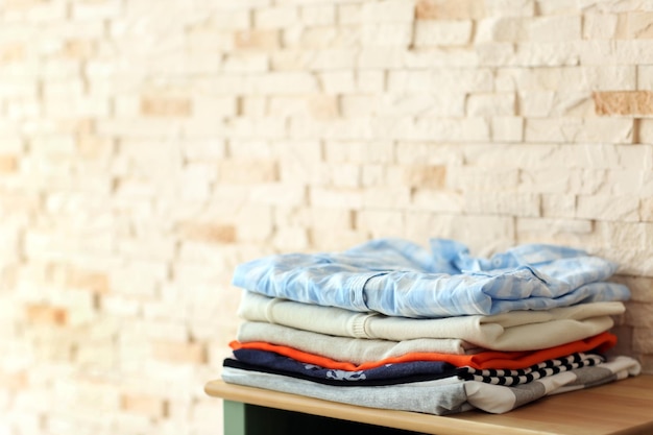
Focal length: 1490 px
Next: overall length of the light blue folded shirt at column 433, row 280. Use m. -> 0.36
For this image, determine the depth of the white folded garment at column 444, row 327. Use m. -> 1.26
What's the range from the camera to the light blue folded shirt at column 433, row 280, in m? -> 1.29
